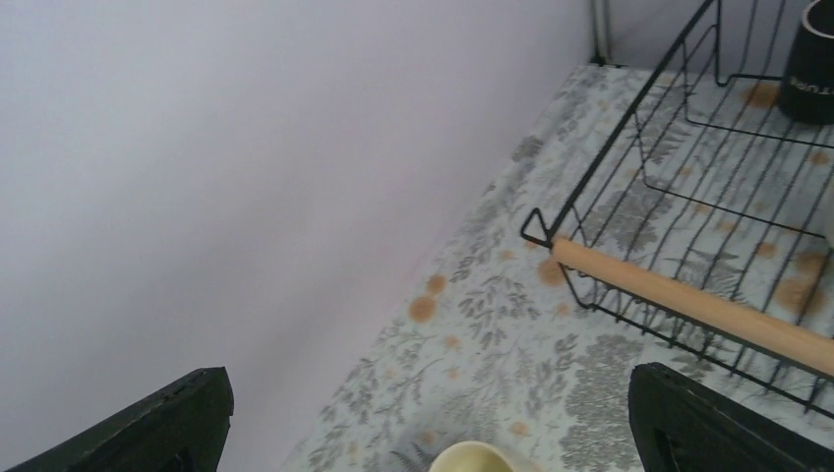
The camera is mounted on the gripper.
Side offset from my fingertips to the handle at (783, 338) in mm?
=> right: 205
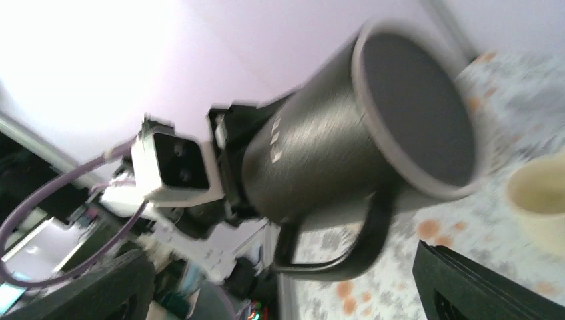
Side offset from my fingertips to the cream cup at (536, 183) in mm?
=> right: 318
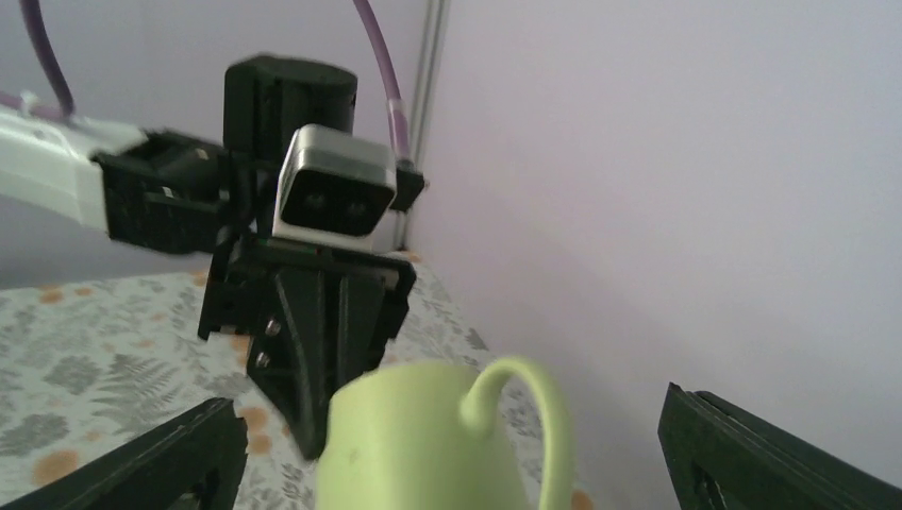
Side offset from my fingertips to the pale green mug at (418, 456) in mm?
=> left: 14
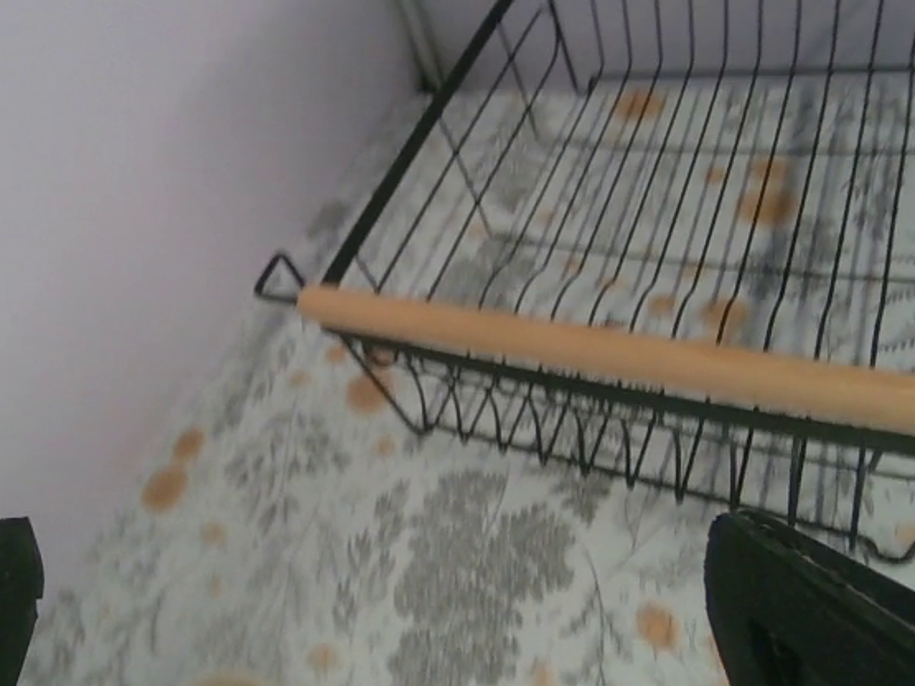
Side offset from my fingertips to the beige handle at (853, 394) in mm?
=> right: 152
